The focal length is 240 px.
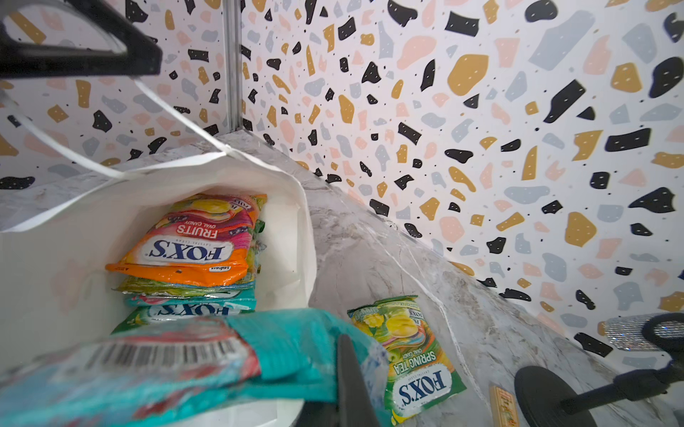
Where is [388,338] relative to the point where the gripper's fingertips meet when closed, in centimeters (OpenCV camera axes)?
(7.5, 12.1, 25.1)

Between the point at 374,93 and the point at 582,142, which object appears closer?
the point at 582,142

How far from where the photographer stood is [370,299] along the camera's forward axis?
1.411 ft

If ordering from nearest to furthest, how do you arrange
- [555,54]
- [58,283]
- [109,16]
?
[109,16]
[58,283]
[555,54]

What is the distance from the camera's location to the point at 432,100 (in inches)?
18.22

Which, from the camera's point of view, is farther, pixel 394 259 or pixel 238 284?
pixel 394 259

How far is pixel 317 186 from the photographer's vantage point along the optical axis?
2.074 feet

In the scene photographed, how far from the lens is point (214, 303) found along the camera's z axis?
263 millimetres

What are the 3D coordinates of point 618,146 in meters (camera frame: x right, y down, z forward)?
(0.419, -0.092, 0.354)

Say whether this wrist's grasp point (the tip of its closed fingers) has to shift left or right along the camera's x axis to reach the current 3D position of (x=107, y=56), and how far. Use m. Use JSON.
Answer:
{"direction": "left", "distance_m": 0.117}

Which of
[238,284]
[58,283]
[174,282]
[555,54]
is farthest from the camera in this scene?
[555,54]

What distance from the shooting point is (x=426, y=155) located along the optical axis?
51.2 cm

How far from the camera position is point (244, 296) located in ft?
0.91

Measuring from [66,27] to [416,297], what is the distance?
760mm

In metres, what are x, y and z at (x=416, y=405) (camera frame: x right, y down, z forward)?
(0.103, 0.232, 0.305)

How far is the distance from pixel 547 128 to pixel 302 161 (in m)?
0.55

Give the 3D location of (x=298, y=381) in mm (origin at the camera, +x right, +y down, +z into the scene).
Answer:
(-11, 47, 71)

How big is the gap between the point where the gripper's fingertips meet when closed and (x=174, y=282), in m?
0.22

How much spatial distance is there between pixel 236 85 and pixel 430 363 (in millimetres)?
786

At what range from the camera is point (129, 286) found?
242 mm

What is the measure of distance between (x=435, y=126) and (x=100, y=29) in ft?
1.59

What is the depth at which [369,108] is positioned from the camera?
0.54 meters

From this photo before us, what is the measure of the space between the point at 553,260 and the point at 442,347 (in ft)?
0.91

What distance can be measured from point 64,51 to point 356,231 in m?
0.48

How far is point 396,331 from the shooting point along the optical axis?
13.99 inches

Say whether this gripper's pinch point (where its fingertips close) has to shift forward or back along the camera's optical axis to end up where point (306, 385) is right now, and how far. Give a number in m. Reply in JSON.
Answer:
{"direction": "back", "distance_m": 0.026}

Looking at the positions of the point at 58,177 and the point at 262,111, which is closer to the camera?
the point at 58,177
